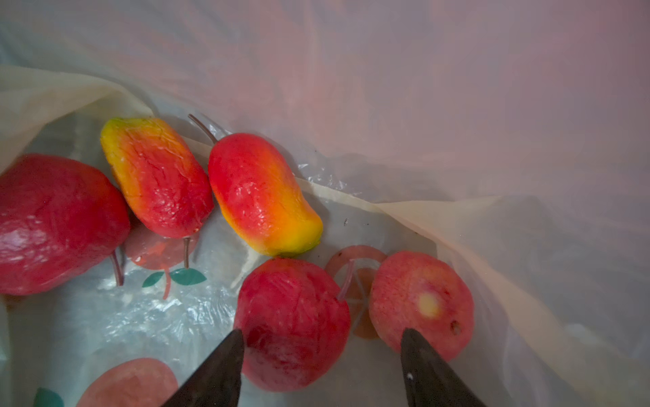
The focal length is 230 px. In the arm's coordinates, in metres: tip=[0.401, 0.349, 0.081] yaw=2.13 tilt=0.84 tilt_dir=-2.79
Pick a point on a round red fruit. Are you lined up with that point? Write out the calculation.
Round red fruit: at (292, 317)
Spot straight below the gripper: (318, 335)
Gap right in the image ≈ -0.013 m
Gap up in the image ≈ 0.007 m
Image right, in the arm's axes = (cos(yaw), sin(yaw)) = (cos(2.13), sin(2.13)) = (-0.531, 0.848)
Image up, in the arm's axes = (-sin(yaw), cos(yaw)) = (-0.848, -0.531)
Move = gap right × image right + gap up × image up = -0.013 × (-0.531, 0.848) + 0.007 × (-0.848, -0.531) = (0.001, -0.015) m
Goal = tip + move = (0.401, 0.349) + (0.001, -0.015) = (0.402, 0.334) m
Length of the move = √(0.001² + (-0.015)²) = 0.015 m
Lined up (within 0.02 m)? 0.015 < 0.02, so yes
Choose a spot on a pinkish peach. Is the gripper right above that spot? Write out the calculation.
Pinkish peach: at (421, 299)
Spot straight below the gripper: (318, 335)
Gap right in the image ≈ 0.058 m
Gap up in the image ≈ 0.015 m
Image right, in the arm's axes = (cos(yaw), sin(yaw)) = (cos(2.13), sin(2.13)) = (-0.531, 0.848)
Image up, in the arm's axes = (-sin(yaw), cos(yaw)) = (-0.848, -0.531)
Move = gap right × image right + gap up × image up = 0.058 × (-0.531, 0.848) + 0.015 × (-0.848, -0.531) = (-0.044, 0.041) m
Goal = tip + move = (0.401, 0.349) + (-0.044, 0.041) = (0.357, 0.390) m
Length of the move = √((-0.044)² + 0.041²) = 0.060 m
Lined up (within 0.02 m)? 0.060 ≥ 0.02, so no
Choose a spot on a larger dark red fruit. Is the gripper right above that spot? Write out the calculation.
Larger dark red fruit: at (60, 225)
Spot straight below the gripper: (318, 335)
Gap right in the image ≈ -0.119 m
Gap up in the image ≈ 0.042 m
Image right, in the arm's axes = (cos(yaw), sin(yaw)) = (cos(2.13), sin(2.13)) = (-0.531, 0.848)
Image up, in the arm's axes = (-sin(yaw), cos(yaw)) = (-0.848, -0.531)
Move = gap right × image right + gap up × image up = -0.119 × (-0.531, 0.848) + 0.042 × (-0.848, -0.531) = (0.028, -0.123) m
Goal = tip + move = (0.401, 0.349) + (0.028, -0.123) = (0.429, 0.226) m
Length of the move = √(0.028² + (-0.123)²) = 0.126 m
Lined up (within 0.02 m)? 0.126 ≥ 0.02, so no
